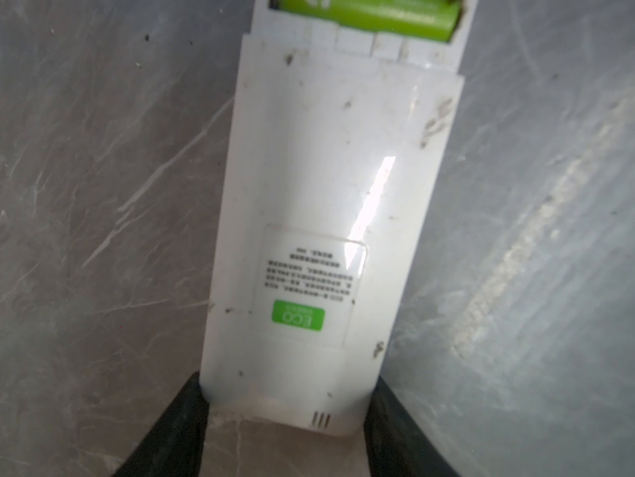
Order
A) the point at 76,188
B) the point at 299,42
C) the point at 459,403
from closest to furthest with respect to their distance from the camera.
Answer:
the point at 299,42 → the point at 459,403 → the point at 76,188

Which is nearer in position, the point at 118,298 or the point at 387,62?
the point at 387,62

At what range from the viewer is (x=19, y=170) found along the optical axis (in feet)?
0.41

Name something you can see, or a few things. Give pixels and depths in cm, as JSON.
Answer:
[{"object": "white remote control", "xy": [317, 186], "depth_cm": 7.0}, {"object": "yellow-green battery", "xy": [363, 16], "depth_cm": 6.5}]

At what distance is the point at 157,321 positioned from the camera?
11.9 centimetres

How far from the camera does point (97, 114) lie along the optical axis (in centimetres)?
10.7

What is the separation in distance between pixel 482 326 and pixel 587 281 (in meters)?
0.03

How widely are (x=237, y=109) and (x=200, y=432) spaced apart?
90 mm

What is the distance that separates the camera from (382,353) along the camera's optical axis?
0.268ft

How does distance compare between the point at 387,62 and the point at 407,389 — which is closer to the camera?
the point at 387,62

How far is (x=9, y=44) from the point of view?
11.2cm

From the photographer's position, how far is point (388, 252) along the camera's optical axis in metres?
0.07

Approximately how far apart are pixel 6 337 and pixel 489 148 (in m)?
0.27

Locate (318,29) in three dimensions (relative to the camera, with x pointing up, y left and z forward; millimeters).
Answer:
(48, 0, 65)

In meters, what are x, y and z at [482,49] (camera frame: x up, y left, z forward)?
(0.048, -0.044, 0.077)

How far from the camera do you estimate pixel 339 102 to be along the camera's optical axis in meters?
0.07

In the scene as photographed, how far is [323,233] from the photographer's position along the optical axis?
73mm

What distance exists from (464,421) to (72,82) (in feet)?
0.66
